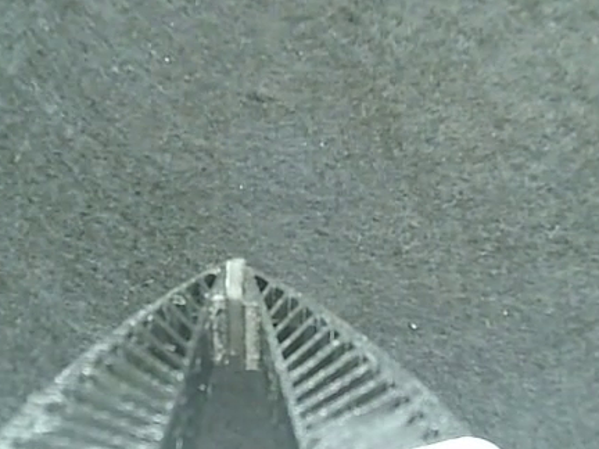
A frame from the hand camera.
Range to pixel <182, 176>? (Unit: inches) 5.4 in
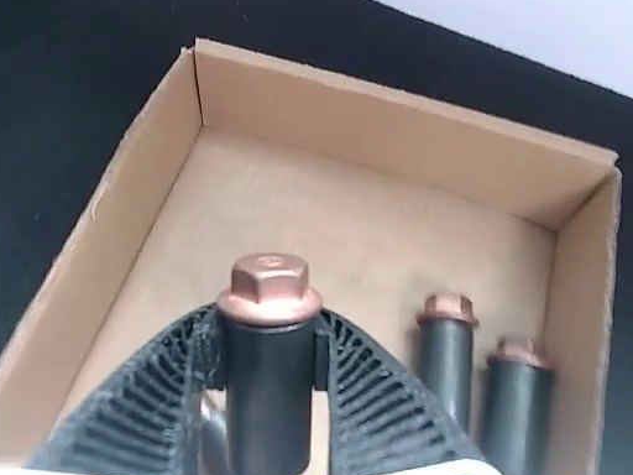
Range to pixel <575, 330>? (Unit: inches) 7.8 in
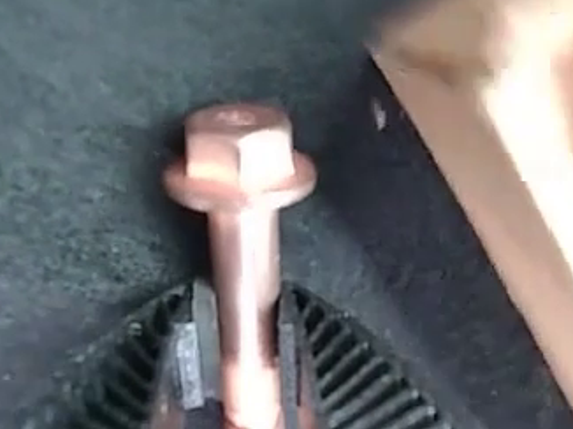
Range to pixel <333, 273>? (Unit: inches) 5.5 in
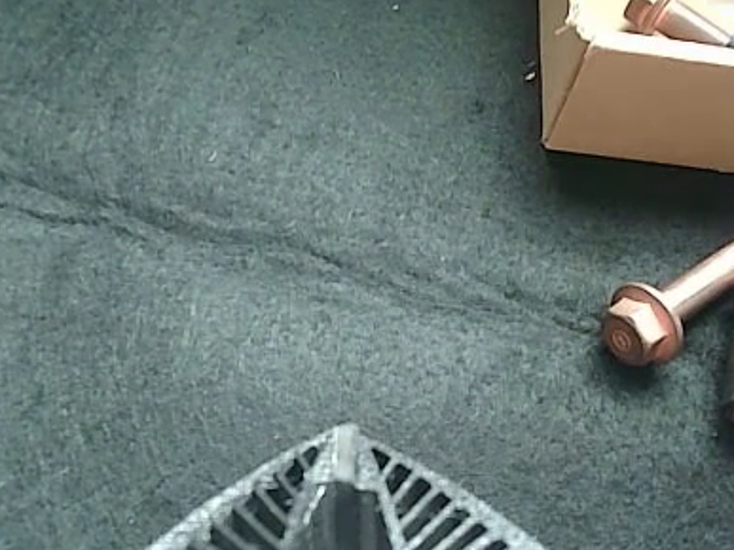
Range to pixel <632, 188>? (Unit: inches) 9.3 in
